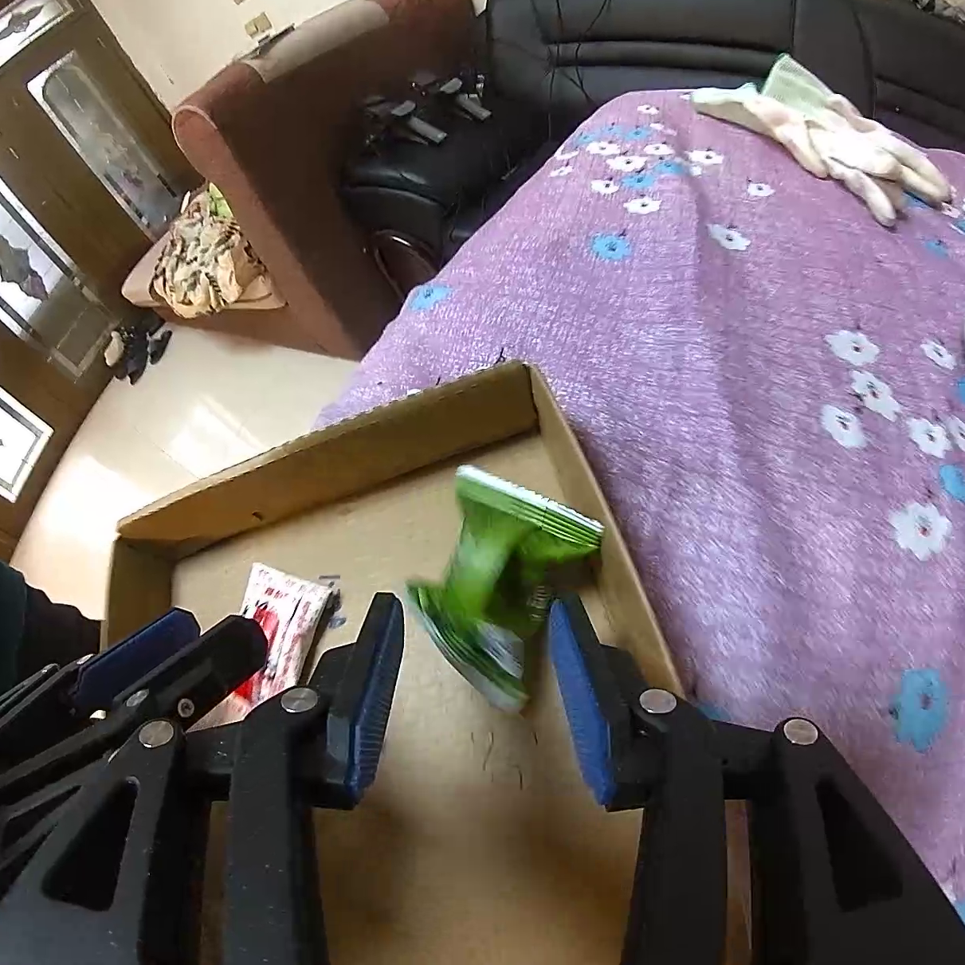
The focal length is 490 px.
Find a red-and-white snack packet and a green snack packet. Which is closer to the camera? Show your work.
Red-and-white snack packet: pixel (284, 613), depth ≈ 16.9 cm
Green snack packet: pixel (504, 569), depth ≈ 14.5 cm
Depths: 14.5 < 16.9
Answer: green snack packet
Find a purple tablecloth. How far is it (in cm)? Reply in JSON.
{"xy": [759, 343], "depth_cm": 18.2}
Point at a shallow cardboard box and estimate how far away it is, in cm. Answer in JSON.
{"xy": [320, 470], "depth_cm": 18.2}
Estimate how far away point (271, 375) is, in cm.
162.2
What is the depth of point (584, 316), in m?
0.22
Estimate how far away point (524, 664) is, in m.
0.15
